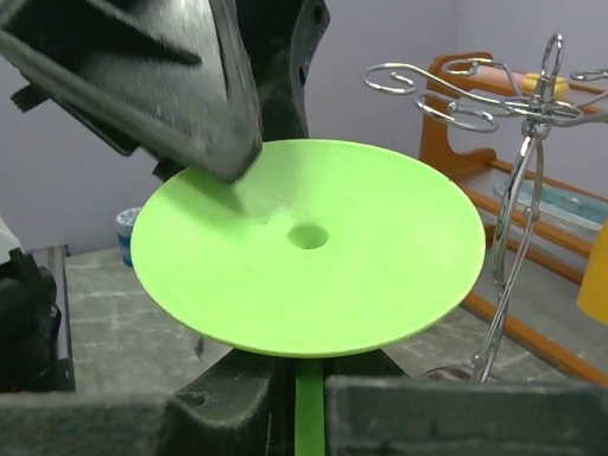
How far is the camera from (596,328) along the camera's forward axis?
0.629 metres

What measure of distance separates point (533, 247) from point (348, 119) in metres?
0.387

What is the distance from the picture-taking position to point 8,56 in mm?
141

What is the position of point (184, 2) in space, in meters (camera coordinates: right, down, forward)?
(-0.032, -0.060, 0.141)

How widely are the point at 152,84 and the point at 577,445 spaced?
0.127m

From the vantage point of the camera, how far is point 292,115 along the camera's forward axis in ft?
0.565

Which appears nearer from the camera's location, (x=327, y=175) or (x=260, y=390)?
(x=260, y=390)

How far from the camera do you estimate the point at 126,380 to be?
569mm

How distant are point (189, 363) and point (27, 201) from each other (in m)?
0.385

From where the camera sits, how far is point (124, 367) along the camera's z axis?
58.5cm

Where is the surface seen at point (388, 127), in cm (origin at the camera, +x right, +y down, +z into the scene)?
(16.1, -18.8, 96.7)

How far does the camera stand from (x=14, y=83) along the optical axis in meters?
0.714

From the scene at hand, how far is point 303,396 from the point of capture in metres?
0.082

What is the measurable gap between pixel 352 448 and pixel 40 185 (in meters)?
0.845

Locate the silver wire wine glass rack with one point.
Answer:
(529,102)

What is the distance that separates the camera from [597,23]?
0.681 meters

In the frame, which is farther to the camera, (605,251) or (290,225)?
(605,251)

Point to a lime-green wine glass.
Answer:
(302, 245)

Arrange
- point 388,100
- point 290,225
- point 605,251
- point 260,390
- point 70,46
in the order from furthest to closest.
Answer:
point 388,100 > point 605,251 > point 70,46 > point 290,225 > point 260,390
